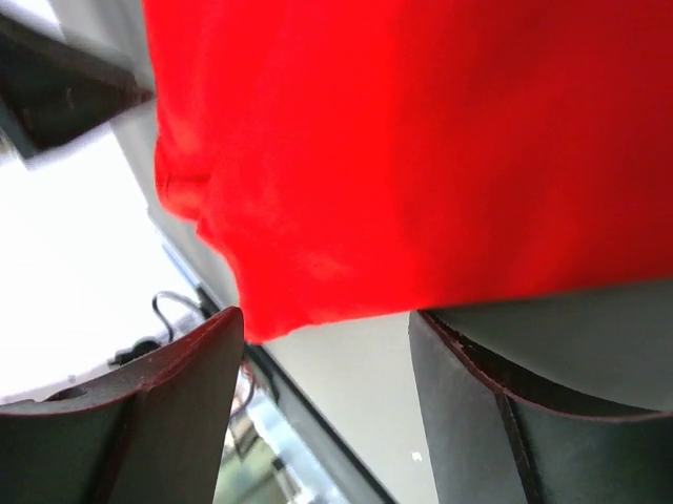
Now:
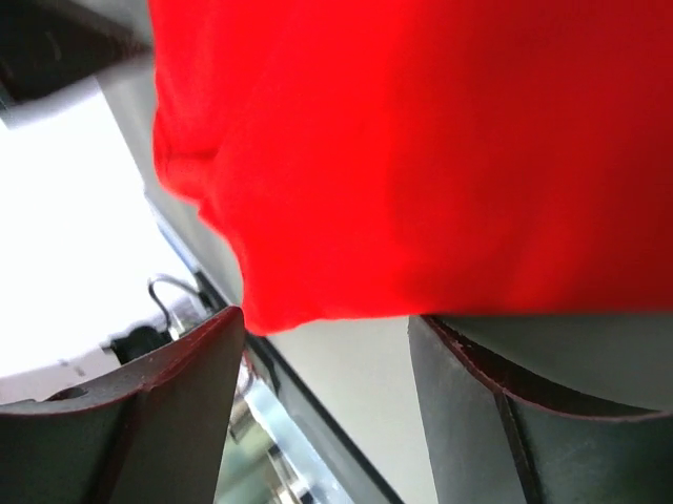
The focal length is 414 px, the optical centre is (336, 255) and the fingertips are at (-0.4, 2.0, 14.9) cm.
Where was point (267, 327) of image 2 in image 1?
[262, 334]
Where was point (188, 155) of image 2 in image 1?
[186, 179]
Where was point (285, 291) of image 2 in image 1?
[278, 300]
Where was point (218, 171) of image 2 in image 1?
[213, 191]
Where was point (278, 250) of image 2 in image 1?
[268, 263]
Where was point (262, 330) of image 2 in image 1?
[258, 337]
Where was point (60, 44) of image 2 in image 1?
[73, 96]
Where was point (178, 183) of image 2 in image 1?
[177, 205]
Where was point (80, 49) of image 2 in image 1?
[91, 99]
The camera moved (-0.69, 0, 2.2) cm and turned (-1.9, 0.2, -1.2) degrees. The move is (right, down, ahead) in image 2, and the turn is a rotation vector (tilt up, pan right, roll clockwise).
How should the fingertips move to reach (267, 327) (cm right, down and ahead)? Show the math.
Same point in image 1: (262, 334)
Lens distortion: small
Without the rotation = (262, 334) rotated by (1.9, -0.2, 1.2) degrees = (259, 318)
Parallax in y = 318 - 327 = -9 px, too small to triangulate
Estimated depth ~ 25.2 cm
Right of the camera = (x - centre x) * depth / focal length = (267 - 336) * 25.2 / 414 = -4.2 cm
Down from the camera = (y - centre y) * depth / focal length = (327 - 255) * 25.2 / 414 = 4.4 cm
From the fingertips = (right, down, depth) - fingertips = (-4.2, 4.4, 25.2) - (-0.4, 2.0, 14.9) = (-3.8, 2.4, 10.3) cm
If I closed now, would that point be between the fingertips? no
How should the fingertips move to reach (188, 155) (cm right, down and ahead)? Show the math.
Same point in image 1: (186, 179)
Lens distortion: small
Without the rotation = (186, 179) rotated by (1.9, -0.2, 1.2) degrees = (185, 161)
Parallax in y = 161 - 155 = 6 px, too small to triangulate
Estimated depth ~ 24.0 cm
Right of the camera = (x - centre x) * depth / focal length = (188 - 336) * 24.0 / 414 = -8.6 cm
Down from the camera = (y - centre y) * depth / focal length = (155 - 255) * 24.0 / 414 = -5.8 cm
From the fingertips = (right, down, depth) - fingertips = (-8.6, -5.8, 24.0) - (-0.4, 2.0, 14.9) = (-8.2, -7.8, 9.1) cm
If I closed now, would that point be between the fingertips? no
